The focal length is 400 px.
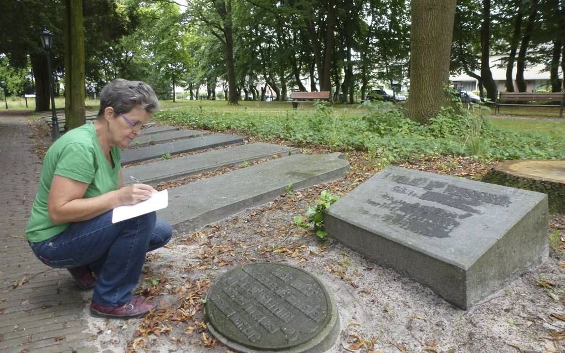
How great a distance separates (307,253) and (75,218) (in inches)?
64.6

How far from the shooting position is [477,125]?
5.77 meters

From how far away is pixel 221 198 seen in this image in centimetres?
395

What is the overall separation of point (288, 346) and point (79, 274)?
1417 mm

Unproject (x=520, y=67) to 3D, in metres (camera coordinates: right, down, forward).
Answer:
(12.94, -5.91, 21.53)

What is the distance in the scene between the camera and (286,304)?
226 centimetres

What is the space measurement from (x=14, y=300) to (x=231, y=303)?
4.54 feet

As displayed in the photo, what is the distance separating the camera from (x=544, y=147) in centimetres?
566

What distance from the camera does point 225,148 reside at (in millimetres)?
6766

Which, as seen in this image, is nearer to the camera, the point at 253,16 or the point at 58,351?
the point at 58,351

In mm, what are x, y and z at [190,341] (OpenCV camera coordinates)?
(-488, 873, 2102)

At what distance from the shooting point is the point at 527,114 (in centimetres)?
1454

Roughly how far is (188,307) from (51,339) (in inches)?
28.1

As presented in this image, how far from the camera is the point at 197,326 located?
7.22 feet

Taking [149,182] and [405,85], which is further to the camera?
[405,85]

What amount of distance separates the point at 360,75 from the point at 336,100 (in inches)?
96.4

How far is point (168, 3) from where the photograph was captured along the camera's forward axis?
2555cm

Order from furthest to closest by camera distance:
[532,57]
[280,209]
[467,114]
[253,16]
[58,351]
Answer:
[253,16]
[532,57]
[467,114]
[280,209]
[58,351]

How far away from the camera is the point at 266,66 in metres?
33.0

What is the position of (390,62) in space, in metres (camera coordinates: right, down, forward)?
(7.10, -7.54, 26.14)

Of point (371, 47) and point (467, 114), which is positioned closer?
point (467, 114)

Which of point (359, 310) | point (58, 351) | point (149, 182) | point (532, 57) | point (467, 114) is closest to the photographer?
point (58, 351)

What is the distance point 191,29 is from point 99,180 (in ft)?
103
